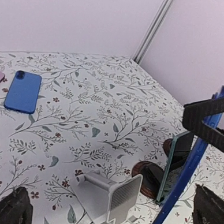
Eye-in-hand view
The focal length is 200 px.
**Question:** Euclidean distance, fingertips → the grey phone stand at [113, 199], in m?
**Answer:** Looks like 0.16 m.

**Question:** remaining TCP advance to the teal phone at [176, 158], in m?
**Answer:** About 0.19 m along the axis.

**Question:** Should the TCP slide left or right to align with the brown-based stand at [148, 173]?
**Answer:** My answer: right.

